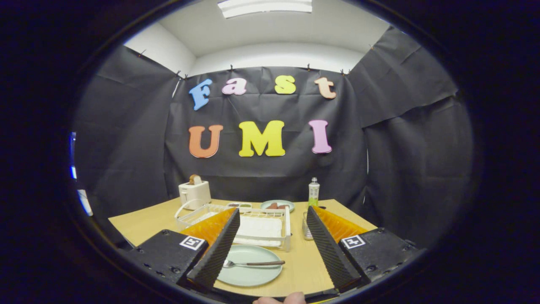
Q: Where along the depth axis is the bottle at pixel <314, 191>, counting from the camera (cm)?
A: 68.3
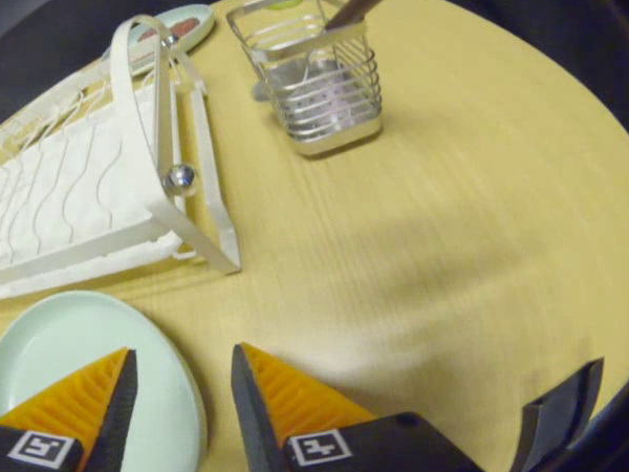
Q: Where along the depth axis is the wooden table at pixel <450, 254>, counting from the camera (cm)?
A: 17.4
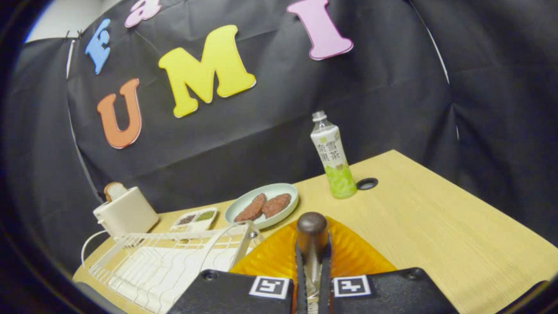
Q: Where along the depth axis is the spot at pixel <390, 260>, counting from the camera (cm)?
A: 20.6
